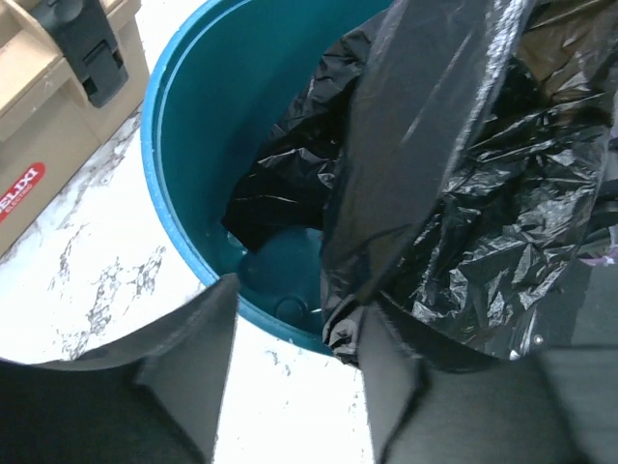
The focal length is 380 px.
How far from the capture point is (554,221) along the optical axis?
191mm

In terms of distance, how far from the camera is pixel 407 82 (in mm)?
114

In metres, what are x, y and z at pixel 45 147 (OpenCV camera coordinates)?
(-0.262, -0.088, 0.368)

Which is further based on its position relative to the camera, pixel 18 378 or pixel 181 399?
pixel 181 399

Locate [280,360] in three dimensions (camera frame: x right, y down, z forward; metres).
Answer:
(-0.036, 0.140, 0.430)

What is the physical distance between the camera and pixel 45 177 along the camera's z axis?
0.393 meters

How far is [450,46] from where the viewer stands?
0.104 metres

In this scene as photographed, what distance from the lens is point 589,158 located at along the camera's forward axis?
195mm

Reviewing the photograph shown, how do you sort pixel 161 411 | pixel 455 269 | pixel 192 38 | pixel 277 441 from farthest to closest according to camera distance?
pixel 277 441
pixel 192 38
pixel 455 269
pixel 161 411

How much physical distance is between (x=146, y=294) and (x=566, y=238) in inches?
15.72

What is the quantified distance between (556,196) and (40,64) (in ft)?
1.202

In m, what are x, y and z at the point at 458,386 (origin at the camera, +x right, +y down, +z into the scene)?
(0.018, 0.018, 0.046)

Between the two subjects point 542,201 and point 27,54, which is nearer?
point 542,201

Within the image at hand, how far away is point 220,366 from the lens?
12.1cm

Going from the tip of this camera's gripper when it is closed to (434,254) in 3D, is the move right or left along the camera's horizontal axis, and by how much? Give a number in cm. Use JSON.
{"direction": "right", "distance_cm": 6.5}

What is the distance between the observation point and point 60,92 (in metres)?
0.341

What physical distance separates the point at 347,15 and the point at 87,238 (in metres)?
0.364

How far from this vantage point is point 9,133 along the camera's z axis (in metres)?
0.293

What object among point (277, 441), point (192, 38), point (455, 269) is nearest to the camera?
point (455, 269)

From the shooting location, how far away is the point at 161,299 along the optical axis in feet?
1.400

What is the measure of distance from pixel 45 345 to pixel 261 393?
0.233m

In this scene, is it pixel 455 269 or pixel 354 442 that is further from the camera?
pixel 354 442

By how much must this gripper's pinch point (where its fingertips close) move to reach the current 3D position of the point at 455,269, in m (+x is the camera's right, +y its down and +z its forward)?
(0.075, -0.003, 0.030)

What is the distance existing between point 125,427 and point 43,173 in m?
0.423

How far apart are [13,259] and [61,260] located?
0.049m

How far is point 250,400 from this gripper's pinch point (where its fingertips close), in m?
0.315

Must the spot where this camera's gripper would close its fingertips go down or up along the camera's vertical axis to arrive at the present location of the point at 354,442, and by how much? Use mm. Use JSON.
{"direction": "down", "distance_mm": 210}
